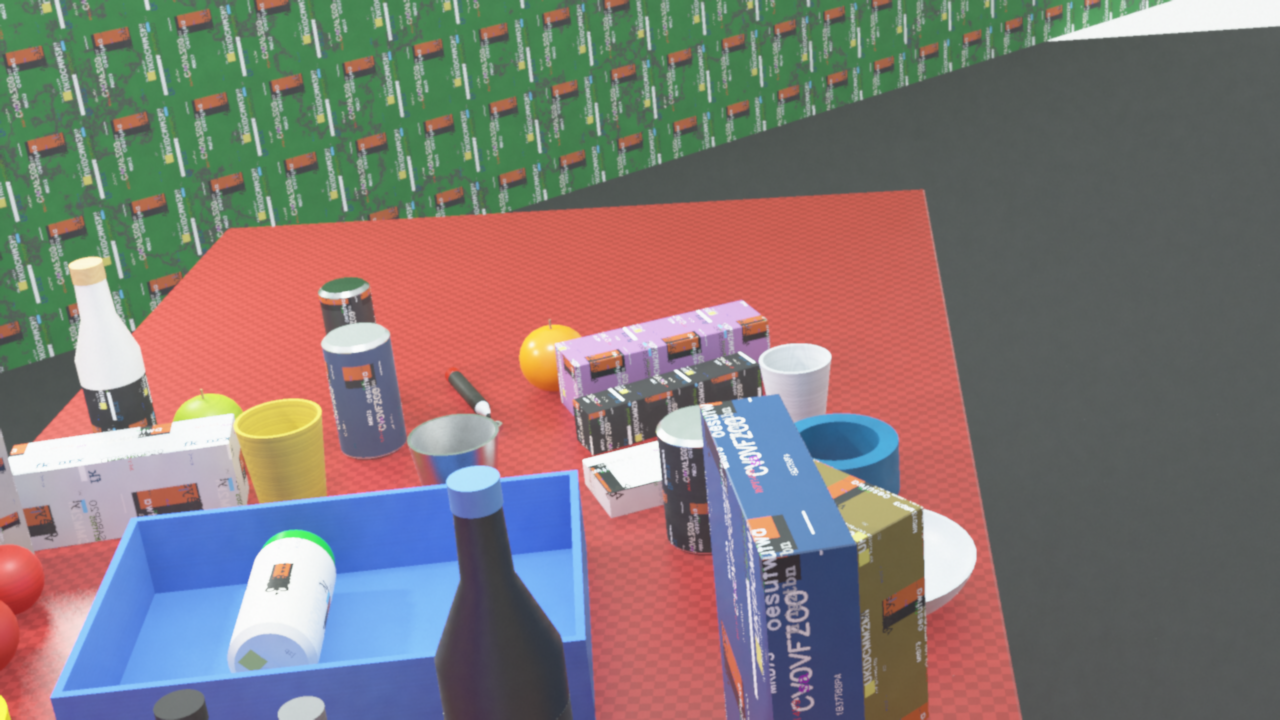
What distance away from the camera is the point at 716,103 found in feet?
15.923

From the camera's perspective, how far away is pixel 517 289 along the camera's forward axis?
2034 millimetres

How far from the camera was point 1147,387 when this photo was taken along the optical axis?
3.215m

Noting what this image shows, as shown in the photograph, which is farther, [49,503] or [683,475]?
[49,503]

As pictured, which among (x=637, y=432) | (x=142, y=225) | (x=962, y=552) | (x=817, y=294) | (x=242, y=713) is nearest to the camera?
(x=242, y=713)

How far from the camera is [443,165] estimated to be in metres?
4.362

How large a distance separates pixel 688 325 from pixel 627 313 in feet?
0.749

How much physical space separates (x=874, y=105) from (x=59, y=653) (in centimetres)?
406.2

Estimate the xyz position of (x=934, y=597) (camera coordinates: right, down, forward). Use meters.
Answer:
(0.221, 0.178, 1.262)

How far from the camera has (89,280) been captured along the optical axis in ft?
5.087

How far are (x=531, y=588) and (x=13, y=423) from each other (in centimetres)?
248.0

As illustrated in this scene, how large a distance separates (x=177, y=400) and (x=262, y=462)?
0.386 meters

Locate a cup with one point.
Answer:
(798, 378)

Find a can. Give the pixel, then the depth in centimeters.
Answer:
(364, 391), 161.6 centimeters

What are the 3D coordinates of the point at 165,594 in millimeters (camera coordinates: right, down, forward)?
(-408, 202, 1444)

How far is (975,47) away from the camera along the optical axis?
5.438 metres

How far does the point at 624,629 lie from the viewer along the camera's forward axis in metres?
1.334

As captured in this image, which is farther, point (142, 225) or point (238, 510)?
point (142, 225)

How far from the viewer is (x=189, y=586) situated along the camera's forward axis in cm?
144.6
